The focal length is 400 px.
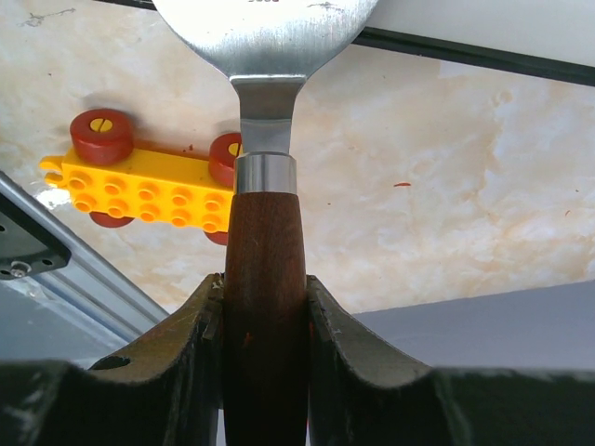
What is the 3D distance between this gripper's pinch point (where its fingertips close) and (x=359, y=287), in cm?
17.5

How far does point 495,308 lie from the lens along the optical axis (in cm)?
33.1

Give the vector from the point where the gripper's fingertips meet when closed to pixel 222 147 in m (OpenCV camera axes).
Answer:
(-0.024, -0.057, 0.041)

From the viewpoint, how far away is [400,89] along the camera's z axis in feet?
0.594

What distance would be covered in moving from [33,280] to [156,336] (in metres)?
0.275

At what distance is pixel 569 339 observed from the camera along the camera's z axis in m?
0.331

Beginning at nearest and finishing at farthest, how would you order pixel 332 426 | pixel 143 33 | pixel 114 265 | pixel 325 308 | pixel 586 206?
pixel 332 426 → pixel 325 308 → pixel 143 33 → pixel 586 206 → pixel 114 265

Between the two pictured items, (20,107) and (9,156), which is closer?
(20,107)

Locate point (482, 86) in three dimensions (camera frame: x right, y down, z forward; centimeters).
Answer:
(8.1, -6.0, 18.0)

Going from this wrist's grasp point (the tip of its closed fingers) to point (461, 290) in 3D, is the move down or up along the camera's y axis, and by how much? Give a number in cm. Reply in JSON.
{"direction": "down", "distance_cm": 3.0}

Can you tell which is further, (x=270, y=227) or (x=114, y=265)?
(x=114, y=265)

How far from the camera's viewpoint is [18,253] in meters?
0.271

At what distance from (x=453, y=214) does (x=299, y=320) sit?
167 mm

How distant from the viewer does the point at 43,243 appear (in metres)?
0.262

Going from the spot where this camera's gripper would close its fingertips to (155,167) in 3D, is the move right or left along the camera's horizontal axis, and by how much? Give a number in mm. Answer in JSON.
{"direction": "left", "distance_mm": 56}

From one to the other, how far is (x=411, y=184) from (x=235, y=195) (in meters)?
0.142

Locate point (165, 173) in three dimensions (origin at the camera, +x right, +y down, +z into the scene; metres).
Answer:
(-0.063, -0.024, 0.189)

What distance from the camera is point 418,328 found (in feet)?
1.178

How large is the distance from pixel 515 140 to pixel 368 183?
0.243 ft

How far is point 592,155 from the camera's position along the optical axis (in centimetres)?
21.0

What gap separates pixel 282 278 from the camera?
0.351 feet

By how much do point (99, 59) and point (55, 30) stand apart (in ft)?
0.063

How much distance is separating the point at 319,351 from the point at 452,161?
0.164m

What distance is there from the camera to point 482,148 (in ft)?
0.677

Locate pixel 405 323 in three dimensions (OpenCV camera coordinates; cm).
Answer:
(9.4, 8.8, 35.5)

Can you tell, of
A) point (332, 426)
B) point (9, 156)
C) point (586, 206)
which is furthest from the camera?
point (586, 206)
